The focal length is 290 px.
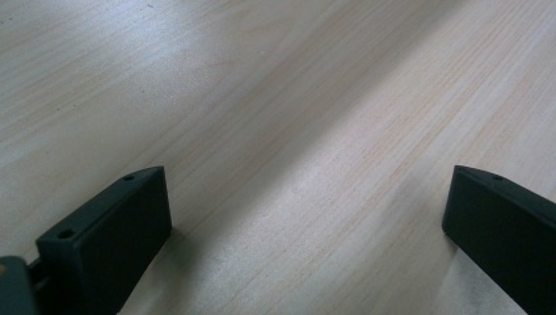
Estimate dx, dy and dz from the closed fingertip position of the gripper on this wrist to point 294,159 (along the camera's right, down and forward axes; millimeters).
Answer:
(-2, -7, 27)

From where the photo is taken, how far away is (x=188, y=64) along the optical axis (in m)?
0.167

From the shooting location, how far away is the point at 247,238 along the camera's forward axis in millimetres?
123

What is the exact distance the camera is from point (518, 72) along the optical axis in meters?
0.168

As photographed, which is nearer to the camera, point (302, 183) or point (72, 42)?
point (302, 183)

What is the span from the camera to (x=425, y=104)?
15.6 centimetres

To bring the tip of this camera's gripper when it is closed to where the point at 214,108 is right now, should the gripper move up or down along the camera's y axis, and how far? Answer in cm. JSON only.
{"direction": "up", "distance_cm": 3.4}

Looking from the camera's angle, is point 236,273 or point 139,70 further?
point 139,70

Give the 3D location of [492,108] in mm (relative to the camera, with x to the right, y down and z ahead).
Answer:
(119, -27, 156)

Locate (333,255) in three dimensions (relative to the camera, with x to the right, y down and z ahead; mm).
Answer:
(24, 41, 121)

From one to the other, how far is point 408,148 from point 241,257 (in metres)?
0.096

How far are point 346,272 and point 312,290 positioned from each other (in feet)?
0.053

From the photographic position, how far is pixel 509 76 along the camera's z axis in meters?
0.166

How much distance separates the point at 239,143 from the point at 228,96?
3.1cm

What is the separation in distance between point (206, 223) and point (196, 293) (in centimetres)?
2.8

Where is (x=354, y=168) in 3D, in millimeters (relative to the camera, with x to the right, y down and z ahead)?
(37, 5, 138)

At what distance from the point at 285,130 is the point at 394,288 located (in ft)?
0.282

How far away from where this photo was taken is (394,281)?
0.381ft

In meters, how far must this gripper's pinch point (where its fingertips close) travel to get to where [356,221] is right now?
0.035

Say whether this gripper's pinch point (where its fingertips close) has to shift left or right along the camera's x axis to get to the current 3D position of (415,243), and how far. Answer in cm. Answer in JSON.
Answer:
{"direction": "right", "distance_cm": 4.6}

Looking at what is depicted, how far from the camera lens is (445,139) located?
0.480 ft

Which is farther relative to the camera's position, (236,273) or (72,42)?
(72,42)

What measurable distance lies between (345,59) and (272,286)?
131mm

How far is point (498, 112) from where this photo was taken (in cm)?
15.5

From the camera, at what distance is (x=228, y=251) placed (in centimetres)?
12.1
